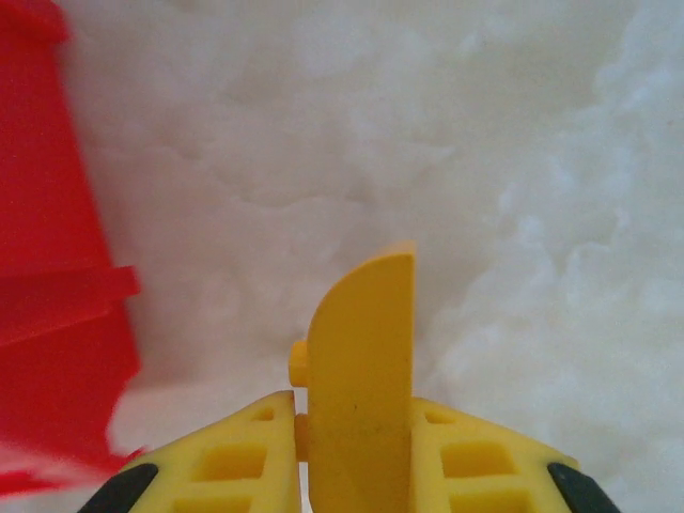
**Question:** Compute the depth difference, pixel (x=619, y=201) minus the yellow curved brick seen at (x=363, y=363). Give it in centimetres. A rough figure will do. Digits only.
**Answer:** 6

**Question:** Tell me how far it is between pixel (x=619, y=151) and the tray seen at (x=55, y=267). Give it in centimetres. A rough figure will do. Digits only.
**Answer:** 17

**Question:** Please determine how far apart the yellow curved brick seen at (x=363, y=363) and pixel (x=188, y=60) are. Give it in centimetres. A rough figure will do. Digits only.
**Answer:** 12

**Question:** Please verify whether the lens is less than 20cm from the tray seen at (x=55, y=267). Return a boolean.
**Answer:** true

